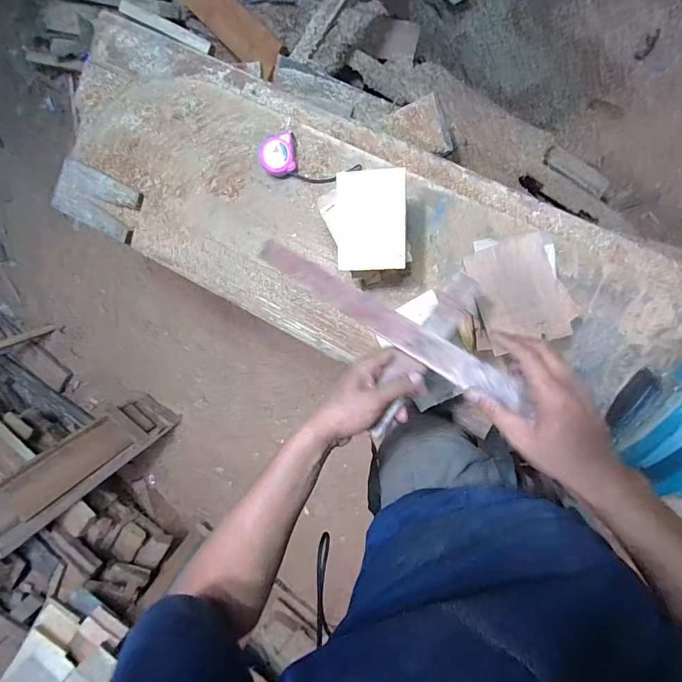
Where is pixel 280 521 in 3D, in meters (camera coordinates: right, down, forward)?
(-0.065, 0.189, 0.415)

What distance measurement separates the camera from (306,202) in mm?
754

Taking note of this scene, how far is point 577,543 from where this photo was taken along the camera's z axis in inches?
14.39

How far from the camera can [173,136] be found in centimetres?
80.0

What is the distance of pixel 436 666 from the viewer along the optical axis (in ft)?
0.72

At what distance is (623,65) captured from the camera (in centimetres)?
130.7

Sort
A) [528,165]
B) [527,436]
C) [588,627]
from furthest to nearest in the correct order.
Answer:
[528,165], [527,436], [588,627]

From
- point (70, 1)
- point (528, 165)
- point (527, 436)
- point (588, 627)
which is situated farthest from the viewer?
point (70, 1)

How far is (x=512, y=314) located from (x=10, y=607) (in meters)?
1.69

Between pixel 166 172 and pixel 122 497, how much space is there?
1270 mm

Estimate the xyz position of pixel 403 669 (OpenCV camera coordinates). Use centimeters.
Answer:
(3.4, 17.9, 21.8)

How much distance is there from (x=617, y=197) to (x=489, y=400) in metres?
1.37

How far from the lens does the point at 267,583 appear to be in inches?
15.86

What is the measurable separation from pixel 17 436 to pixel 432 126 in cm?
164.9

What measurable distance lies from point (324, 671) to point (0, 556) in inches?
54.21

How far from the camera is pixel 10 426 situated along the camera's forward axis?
1372 mm

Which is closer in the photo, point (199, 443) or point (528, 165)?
point (528, 165)

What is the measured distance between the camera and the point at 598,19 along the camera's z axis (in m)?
1.31

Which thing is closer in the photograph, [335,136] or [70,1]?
[335,136]

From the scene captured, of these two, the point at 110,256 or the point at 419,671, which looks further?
the point at 110,256

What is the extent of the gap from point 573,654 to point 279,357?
125.8 centimetres

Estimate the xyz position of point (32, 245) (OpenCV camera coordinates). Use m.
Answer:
(-1.278, -0.394, 1.593)

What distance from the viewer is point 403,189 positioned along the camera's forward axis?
1.943ft
